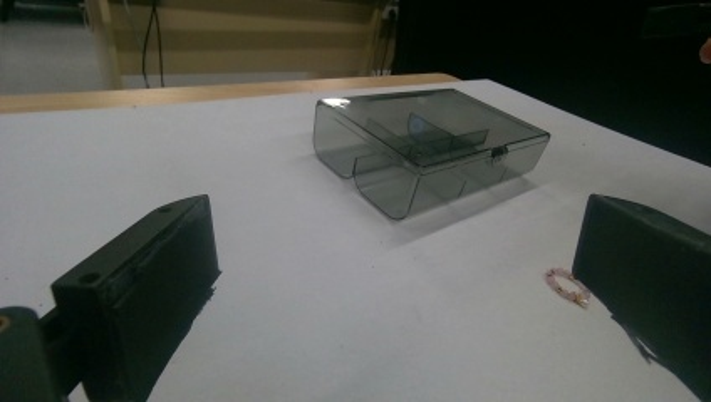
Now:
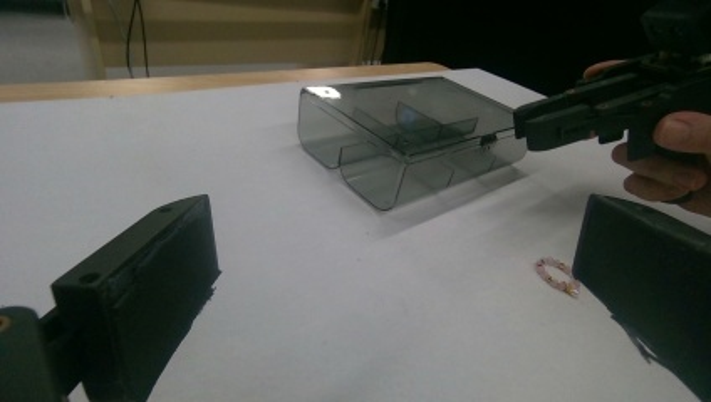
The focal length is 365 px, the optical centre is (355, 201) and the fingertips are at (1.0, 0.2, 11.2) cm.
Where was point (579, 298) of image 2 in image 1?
[588, 309]
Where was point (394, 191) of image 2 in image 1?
[408, 201]
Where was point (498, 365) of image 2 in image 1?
[508, 372]
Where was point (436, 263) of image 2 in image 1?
[448, 272]
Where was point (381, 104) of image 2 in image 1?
[394, 115]
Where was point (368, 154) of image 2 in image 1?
[381, 165]
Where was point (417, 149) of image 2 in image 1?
[429, 161]
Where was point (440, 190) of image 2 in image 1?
[451, 200]
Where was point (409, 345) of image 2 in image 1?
[421, 351]
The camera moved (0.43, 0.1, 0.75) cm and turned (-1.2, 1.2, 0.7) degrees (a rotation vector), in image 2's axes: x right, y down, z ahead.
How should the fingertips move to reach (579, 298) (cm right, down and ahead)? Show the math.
Match in image 1: (588, 309)
Lens distortion: small
Without the rotation = (588, 309) rotated by (1.2, -1.2, -0.7) degrees = (577, 297)
Disparity in x = 577 - 579 = -2 px, too small to triangulate
Depth by eye ≈ 22.0 cm
Right of the camera = (x - centre x) · depth / focal length = (579 - 355) · 22.0 / 365 = 13.5 cm
Down from the camera = (y - centre y) · depth / focal length = (298 - 201) · 22.0 / 365 = 5.8 cm
Offset = (right, down, depth) - fingertips = (13.5, 5.8, 22.0) - (1.0, 0.2, 11.2) = (12.5, 5.6, 10.8) cm
Between the fingers? no
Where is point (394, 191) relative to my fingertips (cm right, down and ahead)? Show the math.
Match in image 1: (408, 201)
Lens distortion: small
Without the rotation = (408, 201) rotated by (1.2, -1.2, -0.7) degrees = (400, 193)
Disparity in x = 400 - 394 = 6 px, too small to triangulate
Depth by eye ≈ 24.1 cm
Right of the camera = (x - centre x) · depth / focal length = (394 - 355) · 24.1 / 365 = 2.6 cm
Down from the camera = (y - centre y) · depth / focal length = (191 - 201) · 24.1 / 365 = -0.7 cm
Offset = (right, down, depth) - fingertips = (2.6, -0.7, 24.1) - (1.0, 0.2, 11.2) = (1.6, -0.9, 12.9) cm
Between the fingers? no
